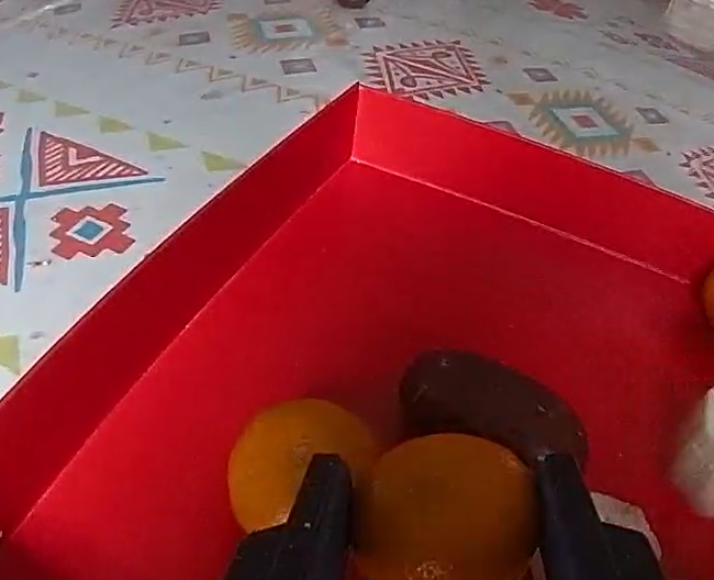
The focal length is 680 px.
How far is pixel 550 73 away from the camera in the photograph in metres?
0.38

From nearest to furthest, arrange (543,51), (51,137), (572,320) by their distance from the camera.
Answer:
(572,320)
(51,137)
(543,51)

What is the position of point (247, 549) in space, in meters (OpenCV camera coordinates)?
(-0.017, 0.038, 0.095)

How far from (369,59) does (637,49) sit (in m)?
0.22

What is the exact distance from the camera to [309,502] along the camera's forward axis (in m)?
0.10

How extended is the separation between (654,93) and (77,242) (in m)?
0.34

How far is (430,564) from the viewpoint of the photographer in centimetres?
10.5

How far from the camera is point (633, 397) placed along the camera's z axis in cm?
19.3

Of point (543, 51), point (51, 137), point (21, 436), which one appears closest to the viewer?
point (21, 436)

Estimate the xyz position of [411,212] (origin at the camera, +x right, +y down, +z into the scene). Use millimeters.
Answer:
(20, -29, 250)

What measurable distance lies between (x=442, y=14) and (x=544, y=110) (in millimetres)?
144

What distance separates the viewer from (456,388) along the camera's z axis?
0.16 meters

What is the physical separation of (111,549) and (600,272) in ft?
0.61

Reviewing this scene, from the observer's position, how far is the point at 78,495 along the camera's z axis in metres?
0.15

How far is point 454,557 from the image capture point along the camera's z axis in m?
0.10

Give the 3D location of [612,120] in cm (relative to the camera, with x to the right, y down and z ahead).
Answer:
(13.9, -9.5, 34.5)

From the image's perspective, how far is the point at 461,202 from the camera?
25.8 cm

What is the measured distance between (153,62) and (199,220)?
0.638ft

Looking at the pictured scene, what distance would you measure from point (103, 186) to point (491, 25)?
0.977 feet

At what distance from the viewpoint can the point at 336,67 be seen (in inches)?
13.71

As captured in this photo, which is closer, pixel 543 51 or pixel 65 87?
pixel 65 87

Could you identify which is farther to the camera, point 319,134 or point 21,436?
point 319,134

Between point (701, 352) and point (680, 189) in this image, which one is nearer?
point (701, 352)
